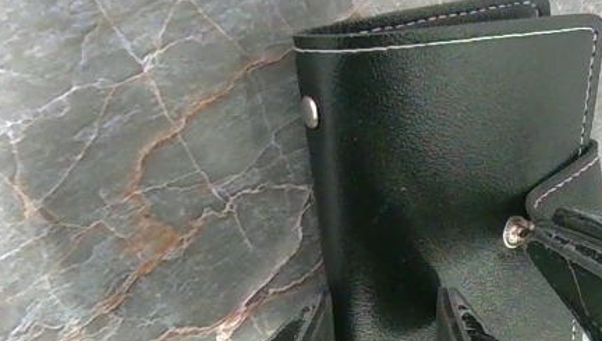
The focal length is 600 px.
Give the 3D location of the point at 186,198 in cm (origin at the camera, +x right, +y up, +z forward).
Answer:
(-2.4, -0.6, 13.3)

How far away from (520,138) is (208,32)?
0.074 metres

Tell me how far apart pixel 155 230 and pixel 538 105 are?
9.2cm

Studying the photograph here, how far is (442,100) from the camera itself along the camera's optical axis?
0.130 metres

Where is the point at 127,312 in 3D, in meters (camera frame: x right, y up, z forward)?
(-0.037, -0.031, 0.133)

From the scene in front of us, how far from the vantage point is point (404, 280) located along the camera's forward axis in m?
0.140

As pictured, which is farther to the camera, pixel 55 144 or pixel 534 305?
pixel 534 305

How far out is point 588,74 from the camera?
143 millimetres

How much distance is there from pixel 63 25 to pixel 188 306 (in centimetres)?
6.2

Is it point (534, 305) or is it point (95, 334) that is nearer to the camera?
point (95, 334)

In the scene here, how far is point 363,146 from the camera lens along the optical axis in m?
0.128

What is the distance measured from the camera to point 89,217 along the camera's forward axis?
0.127m

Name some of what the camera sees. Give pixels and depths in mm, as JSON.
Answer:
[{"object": "black card holder", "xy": [445, 130], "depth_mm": 132}]

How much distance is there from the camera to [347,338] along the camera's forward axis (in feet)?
0.469

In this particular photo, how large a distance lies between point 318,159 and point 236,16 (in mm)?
34

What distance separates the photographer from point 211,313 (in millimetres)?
140

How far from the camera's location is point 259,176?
5.44 inches
